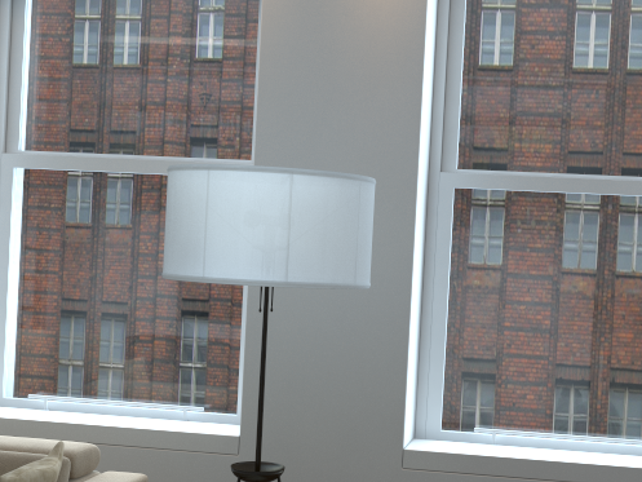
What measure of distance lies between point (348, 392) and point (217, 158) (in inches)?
50.1

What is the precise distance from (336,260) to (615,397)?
1.81 metres

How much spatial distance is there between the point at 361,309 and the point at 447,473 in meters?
0.76

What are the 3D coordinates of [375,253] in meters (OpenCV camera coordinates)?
(0.23, 0.05, 4.72)

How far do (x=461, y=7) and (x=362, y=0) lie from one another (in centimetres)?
53

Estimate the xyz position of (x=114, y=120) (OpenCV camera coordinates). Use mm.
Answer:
(-947, -551, 5378)

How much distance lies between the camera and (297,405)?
479 cm

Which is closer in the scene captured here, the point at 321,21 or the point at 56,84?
the point at 321,21

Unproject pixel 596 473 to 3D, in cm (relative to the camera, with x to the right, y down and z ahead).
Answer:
(110, 93, 452)

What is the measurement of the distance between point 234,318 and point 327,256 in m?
1.67

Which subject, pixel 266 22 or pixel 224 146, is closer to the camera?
pixel 266 22

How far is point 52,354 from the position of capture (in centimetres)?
539

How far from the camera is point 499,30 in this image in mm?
5001

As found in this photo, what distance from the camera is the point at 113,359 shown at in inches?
210

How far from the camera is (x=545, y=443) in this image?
4882mm

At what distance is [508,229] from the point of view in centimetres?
494

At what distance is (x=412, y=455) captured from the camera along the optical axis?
4.68 metres

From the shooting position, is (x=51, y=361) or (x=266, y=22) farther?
(x=51, y=361)

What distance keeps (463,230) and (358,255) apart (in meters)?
1.36

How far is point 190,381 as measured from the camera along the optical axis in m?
5.24

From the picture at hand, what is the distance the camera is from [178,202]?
12.1 ft
